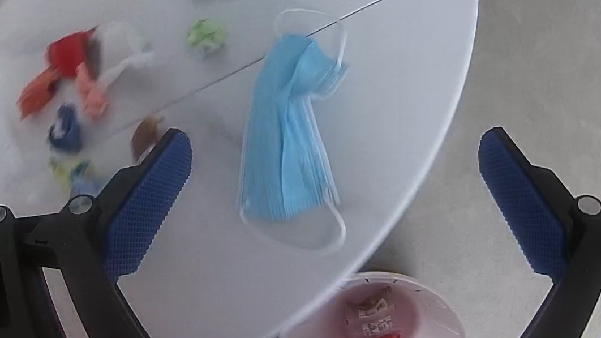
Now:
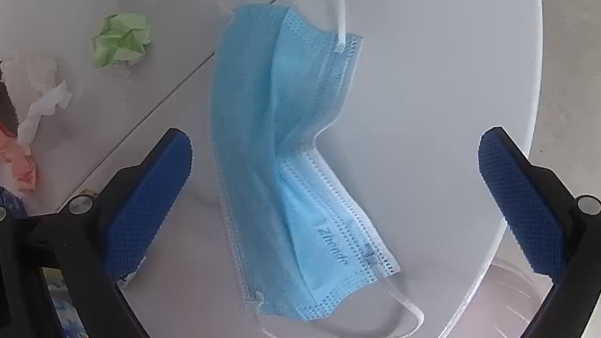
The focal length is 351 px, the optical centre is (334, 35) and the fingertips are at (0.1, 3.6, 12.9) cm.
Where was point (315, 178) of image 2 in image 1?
[304, 127]
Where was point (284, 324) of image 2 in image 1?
[259, 220]
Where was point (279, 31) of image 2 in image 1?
[305, 49]
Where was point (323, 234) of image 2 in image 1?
[300, 164]
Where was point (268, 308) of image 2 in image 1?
[252, 205]
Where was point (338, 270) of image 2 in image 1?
[302, 190]
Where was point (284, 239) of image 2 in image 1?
[276, 163]
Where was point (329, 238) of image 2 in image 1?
[302, 167]
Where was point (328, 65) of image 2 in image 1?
[327, 76]
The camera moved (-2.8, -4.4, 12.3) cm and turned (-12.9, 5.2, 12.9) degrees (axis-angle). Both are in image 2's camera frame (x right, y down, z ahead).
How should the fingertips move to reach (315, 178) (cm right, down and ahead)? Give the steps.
Same point in image 1: (304, 127)
Lens distortion: small
With the camera's turn undone = (304, 127) rotated by (12.9, -5.2, -12.9) degrees = (285, 55)
Parallax in y = 55 - 178 = -123 px
Pixels from centre = 55 - 35 = 20 px
Depth = (focal length × move down - pixels from centre × move ahead) / parallax = (351 × (-4.4) - 20 × 12.3) / (-123) = (-1544.4 - 246) / (-123) = -1790.4 / (-123) = 14.6 cm
Right of the camera ≈ -0.8 cm
Down from the camera ≈ 6.3 cm
Offset = (right, down, depth) - fingertips = (-0.8, 6.3, 14.6) - (0.1, 3.6, 12.9) = (-0.9, 2.7, 1.7) cm
Is that point where the fingertips would close? no
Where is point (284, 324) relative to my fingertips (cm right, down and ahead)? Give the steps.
Same point in image 1: (259, 220)
Lens distortion: too large to triangulate
Depth by eye ≈ 13.0 cm
Right of the camera ≈ -2.5 cm
Down from the camera ≈ 14.5 cm
Offset = (right, down, depth) - fingertips = (-2.5, 14.5, 13.0) - (0.1, 3.6, 12.9) = (-2.6, 10.9, 0.1) cm
Is that point where the fingertips would close? no
